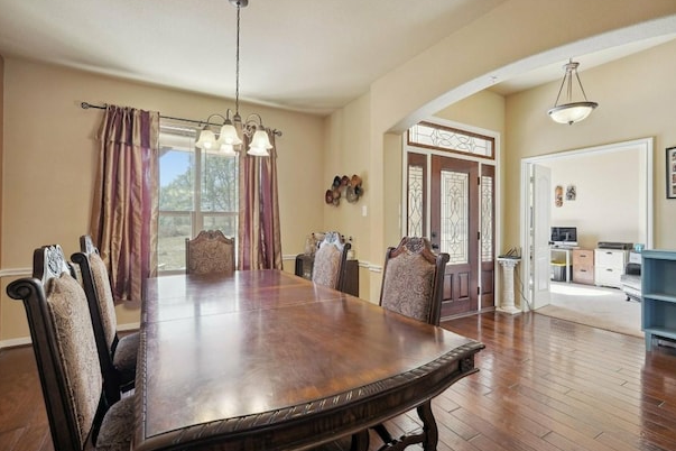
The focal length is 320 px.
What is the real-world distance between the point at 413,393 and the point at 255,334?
2.16 feet

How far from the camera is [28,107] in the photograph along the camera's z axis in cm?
305

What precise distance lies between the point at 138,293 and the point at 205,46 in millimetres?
2556

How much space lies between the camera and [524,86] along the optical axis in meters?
4.36

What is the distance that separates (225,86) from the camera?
3604 mm

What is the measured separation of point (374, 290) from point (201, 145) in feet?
7.44

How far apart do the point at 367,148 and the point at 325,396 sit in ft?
10.8

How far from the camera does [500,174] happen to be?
4665mm

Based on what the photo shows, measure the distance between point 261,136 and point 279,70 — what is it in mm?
1303

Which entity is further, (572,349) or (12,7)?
(572,349)

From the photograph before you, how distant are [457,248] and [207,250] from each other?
3.10 metres

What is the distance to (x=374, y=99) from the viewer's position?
3563 mm

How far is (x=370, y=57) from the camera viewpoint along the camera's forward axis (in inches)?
119

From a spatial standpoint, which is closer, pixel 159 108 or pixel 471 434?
pixel 471 434

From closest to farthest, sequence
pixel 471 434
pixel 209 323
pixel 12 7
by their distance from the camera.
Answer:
pixel 209 323 → pixel 471 434 → pixel 12 7

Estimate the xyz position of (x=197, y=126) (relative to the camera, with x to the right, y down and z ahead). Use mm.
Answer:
(-1677, -1187, 3802)

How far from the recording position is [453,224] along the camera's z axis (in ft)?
14.0

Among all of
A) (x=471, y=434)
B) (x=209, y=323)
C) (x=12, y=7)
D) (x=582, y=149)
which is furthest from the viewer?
(x=582, y=149)

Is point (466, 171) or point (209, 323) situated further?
point (466, 171)

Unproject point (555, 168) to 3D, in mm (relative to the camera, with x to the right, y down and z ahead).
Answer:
(5210, -1361, 7777)

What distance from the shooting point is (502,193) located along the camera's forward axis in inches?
184

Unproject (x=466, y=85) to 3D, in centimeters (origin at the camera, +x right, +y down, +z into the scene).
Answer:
(105, -114, 264)

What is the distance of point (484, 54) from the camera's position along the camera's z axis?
2.43m
